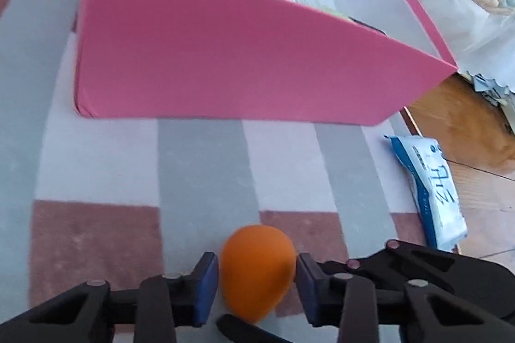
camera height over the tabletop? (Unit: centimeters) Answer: The camera is at 17.7 cm.
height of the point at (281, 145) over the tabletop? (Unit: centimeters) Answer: Its height is 0.0 cm.
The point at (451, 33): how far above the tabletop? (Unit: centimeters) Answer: Its height is 9.7 cm.
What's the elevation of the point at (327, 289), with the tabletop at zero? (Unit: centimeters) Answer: It's 8.9 cm up.
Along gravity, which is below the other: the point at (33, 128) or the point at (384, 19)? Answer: It's the point at (33, 128).
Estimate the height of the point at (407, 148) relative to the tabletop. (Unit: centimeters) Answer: Its height is 2.5 cm.
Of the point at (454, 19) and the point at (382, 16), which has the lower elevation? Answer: The point at (382, 16) is lower.
